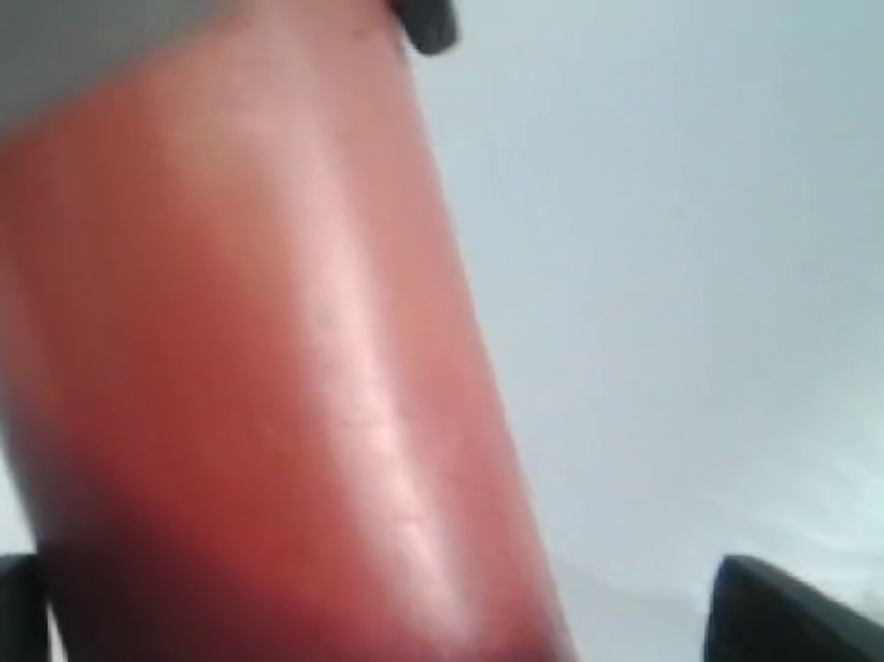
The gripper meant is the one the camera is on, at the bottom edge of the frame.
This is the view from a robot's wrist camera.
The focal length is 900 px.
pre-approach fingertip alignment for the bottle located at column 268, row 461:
left: 1 cm, then up: 4 cm
